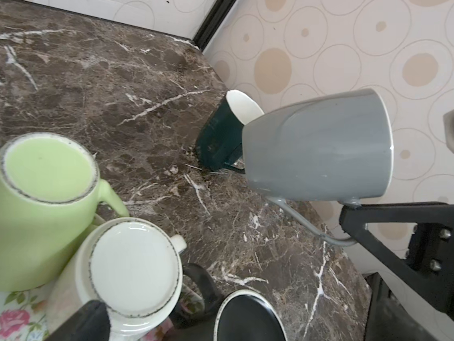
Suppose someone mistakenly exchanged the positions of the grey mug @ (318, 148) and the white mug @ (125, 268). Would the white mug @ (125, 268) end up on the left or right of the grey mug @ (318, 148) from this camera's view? Right.
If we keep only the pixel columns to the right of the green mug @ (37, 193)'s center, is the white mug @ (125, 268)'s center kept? Yes.
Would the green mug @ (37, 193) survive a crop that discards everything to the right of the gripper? Yes.
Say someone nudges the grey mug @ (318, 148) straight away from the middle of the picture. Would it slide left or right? Right.
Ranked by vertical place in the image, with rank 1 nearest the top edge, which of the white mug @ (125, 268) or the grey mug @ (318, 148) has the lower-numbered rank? The grey mug.
